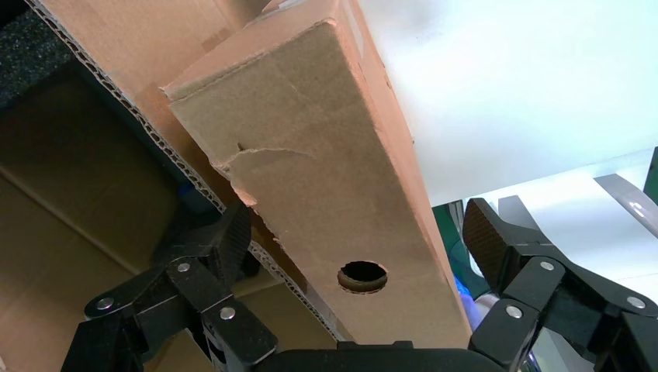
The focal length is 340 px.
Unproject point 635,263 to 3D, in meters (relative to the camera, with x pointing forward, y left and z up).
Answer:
(0.714, -0.652, -0.158)

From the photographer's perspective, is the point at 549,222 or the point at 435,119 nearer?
the point at 435,119

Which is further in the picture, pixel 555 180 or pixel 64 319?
pixel 555 180

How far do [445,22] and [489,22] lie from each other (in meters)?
0.042

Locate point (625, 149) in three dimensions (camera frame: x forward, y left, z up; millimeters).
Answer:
(409, -361, 50)

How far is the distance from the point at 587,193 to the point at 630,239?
148 millimetres

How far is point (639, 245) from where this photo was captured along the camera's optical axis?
0.735 meters

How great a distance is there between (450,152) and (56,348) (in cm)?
45.8

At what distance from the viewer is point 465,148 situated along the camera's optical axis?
41.0cm

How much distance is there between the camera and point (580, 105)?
1.218 ft

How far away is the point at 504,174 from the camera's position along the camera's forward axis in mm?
439

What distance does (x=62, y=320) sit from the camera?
32.4 cm

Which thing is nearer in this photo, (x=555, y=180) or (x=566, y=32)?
(x=566, y=32)

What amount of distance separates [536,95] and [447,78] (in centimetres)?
10.4

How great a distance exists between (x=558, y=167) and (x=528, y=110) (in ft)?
0.351

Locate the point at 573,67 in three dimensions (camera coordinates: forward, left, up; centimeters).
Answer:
(34.2, -24.9, 12.6)

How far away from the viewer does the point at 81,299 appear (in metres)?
0.349

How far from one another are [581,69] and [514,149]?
10.6 centimetres

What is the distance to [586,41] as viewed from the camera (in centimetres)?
32.5

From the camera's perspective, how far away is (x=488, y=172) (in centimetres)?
43.6

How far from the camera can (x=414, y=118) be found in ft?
1.248
